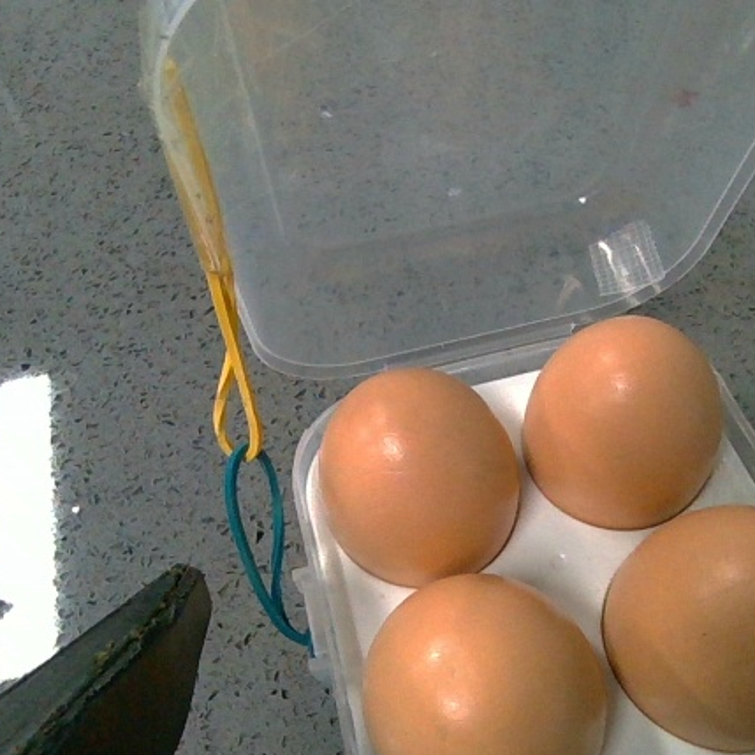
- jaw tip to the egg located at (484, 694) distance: 0.018 meters
